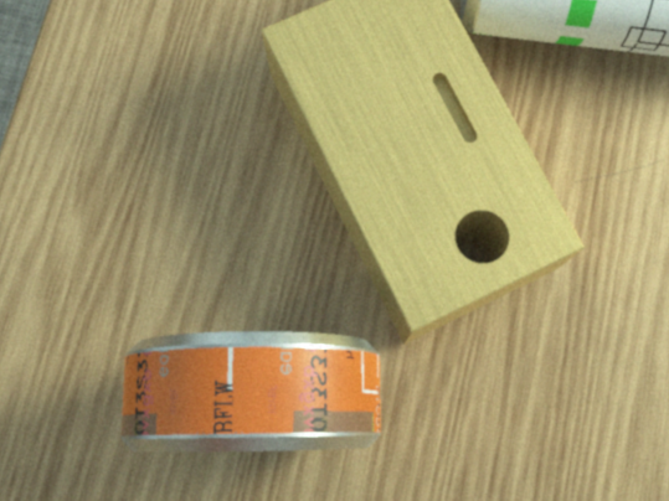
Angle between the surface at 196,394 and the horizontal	18 degrees
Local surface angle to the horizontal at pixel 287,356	20 degrees
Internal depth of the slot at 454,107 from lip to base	0.2 in
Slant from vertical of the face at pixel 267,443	44 degrees
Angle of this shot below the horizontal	79 degrees
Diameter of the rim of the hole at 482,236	0.8 in
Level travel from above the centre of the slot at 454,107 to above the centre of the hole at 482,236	1.9 in
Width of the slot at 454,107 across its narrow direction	0.2 in
